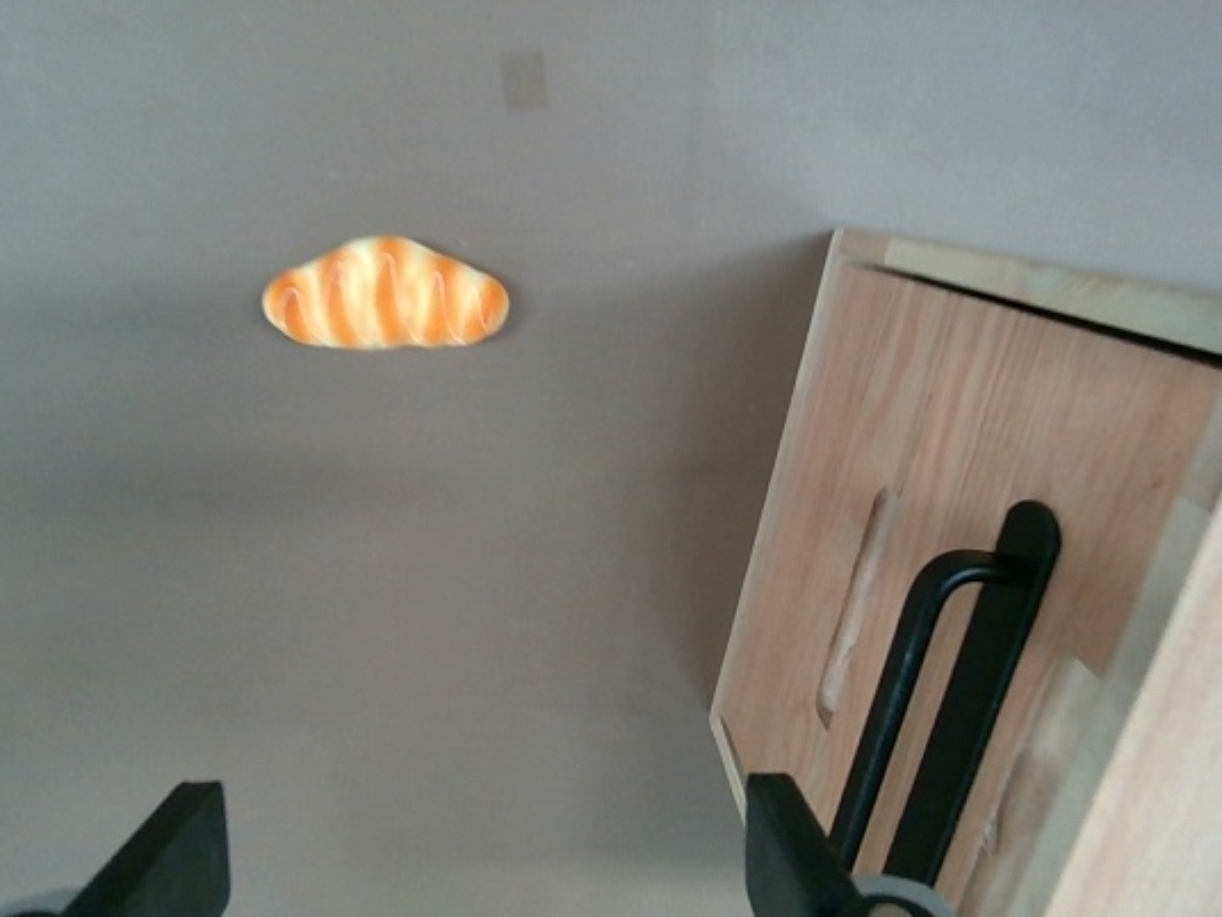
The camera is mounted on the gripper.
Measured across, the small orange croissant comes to 6 cm.
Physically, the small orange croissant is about 14 cm in length.
